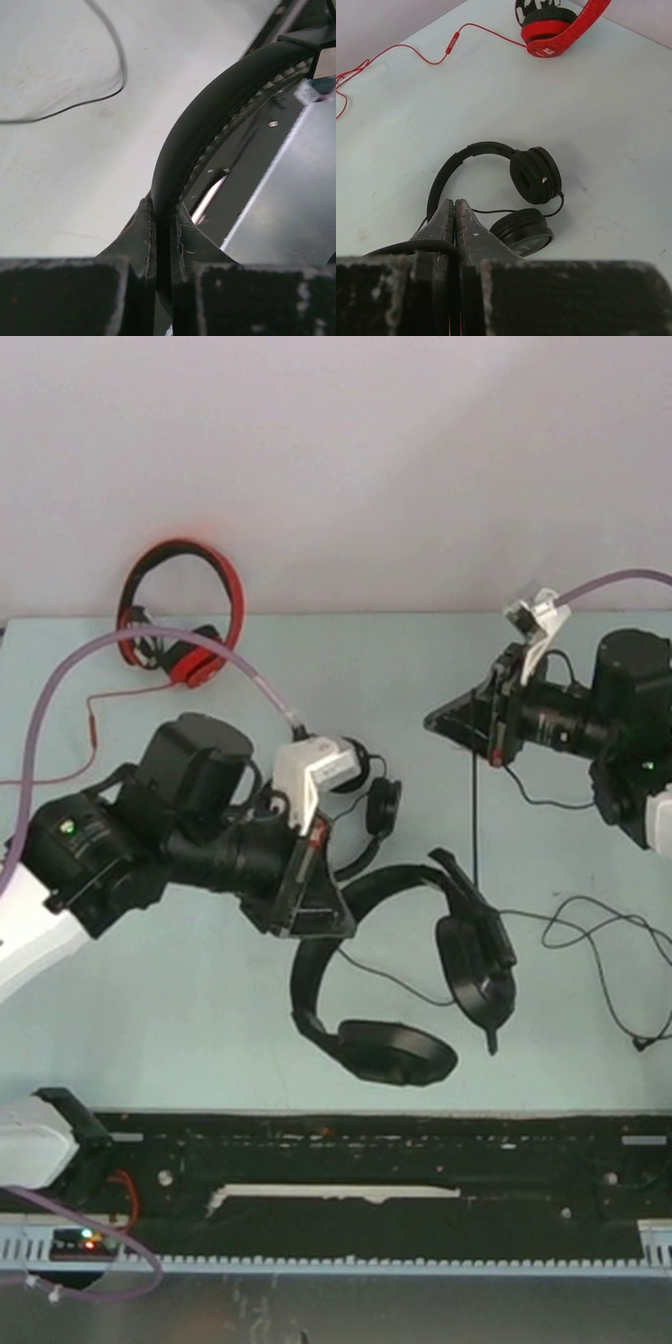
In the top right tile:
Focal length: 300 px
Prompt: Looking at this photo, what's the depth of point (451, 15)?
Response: That's 66.7 cm.

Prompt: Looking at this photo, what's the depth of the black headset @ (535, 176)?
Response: That's 35.0 cm.

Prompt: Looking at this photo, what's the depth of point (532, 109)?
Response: That's 48.2 cm.

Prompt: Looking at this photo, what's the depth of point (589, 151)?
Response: That's 42.6 cm.

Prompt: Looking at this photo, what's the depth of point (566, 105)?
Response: That's 47.3 cm.

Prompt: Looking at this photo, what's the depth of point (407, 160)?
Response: That's 47.5 cm.

